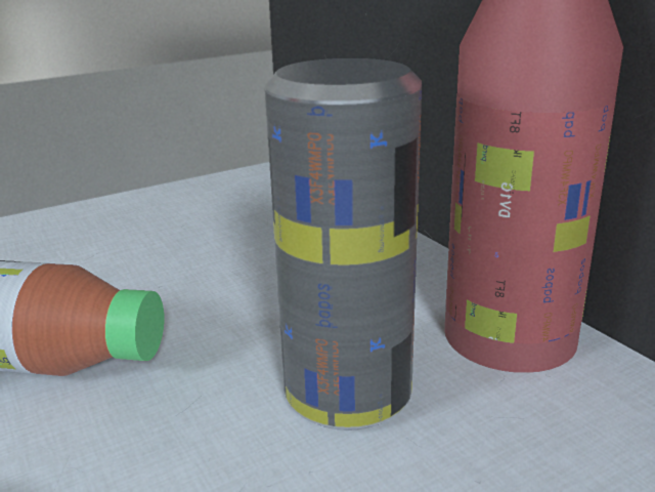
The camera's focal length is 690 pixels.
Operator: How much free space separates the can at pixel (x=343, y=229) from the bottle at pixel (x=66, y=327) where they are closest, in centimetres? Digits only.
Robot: 6
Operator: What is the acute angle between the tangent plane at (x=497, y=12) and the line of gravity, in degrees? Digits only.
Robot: 25
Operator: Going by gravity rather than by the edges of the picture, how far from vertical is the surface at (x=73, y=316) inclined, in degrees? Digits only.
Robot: 34
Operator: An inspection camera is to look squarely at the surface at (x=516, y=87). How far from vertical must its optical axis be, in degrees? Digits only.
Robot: 90
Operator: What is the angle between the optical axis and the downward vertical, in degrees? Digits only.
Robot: 65
